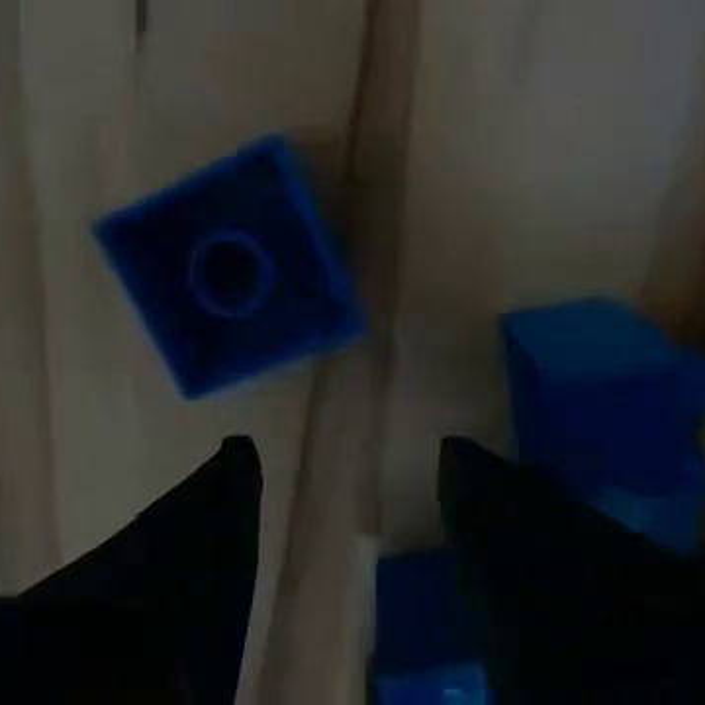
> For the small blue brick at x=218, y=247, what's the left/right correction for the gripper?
2.4 cm to the left or so.
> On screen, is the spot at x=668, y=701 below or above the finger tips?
In the photo, the spot at x=668, y=701 is below the finger tips.
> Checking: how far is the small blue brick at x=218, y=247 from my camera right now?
The small blue brick at x=218, y=247 sits about 10.4 cm away.
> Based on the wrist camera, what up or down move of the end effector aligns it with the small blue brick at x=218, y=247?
3.7 cm up relative to the gripper axis.
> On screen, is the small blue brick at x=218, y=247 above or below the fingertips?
In the picture, the small blue brick at x=218, y=247 is above the fingertips.
